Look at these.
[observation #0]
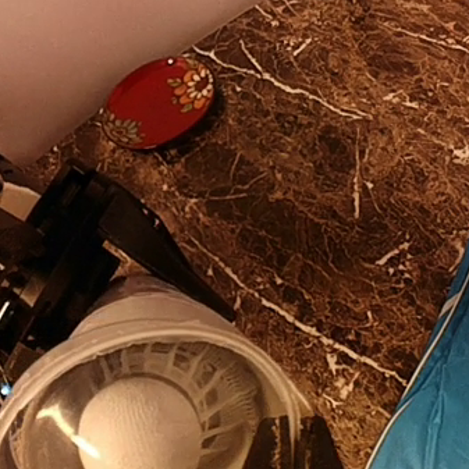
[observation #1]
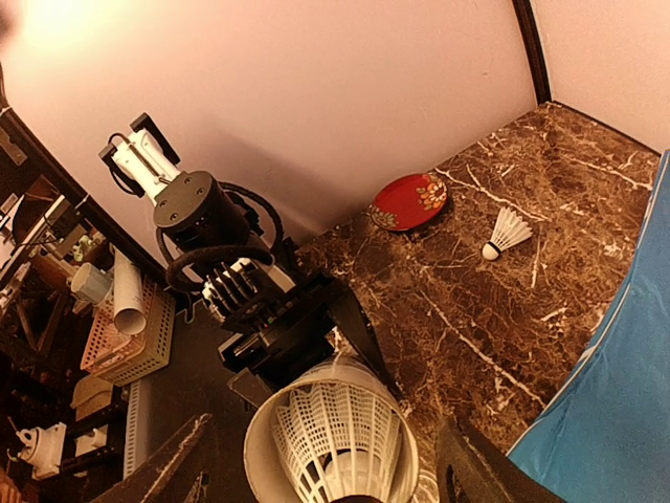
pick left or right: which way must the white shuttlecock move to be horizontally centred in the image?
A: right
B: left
B
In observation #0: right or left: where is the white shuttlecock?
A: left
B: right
A
